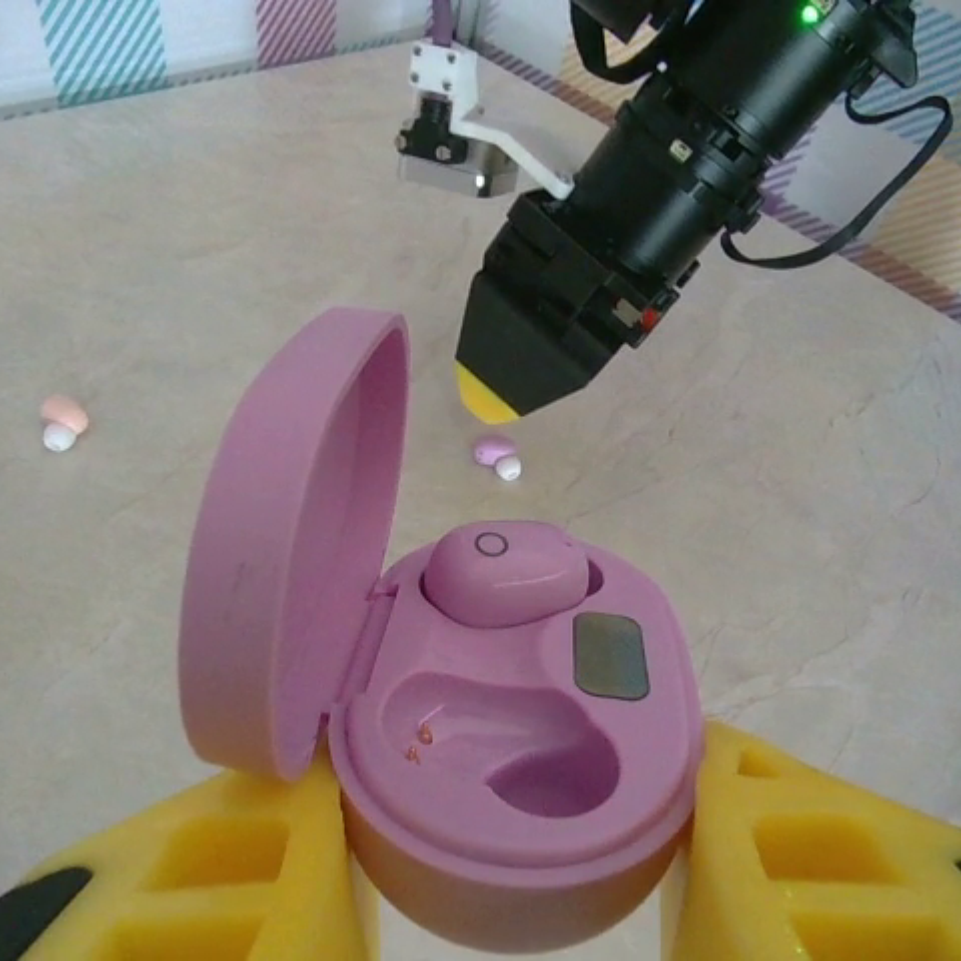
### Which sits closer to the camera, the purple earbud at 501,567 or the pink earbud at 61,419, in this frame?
The purple earbud.

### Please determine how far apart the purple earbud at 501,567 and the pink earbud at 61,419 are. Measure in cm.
31.6 centimeters.

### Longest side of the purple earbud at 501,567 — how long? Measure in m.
0.021 meters.

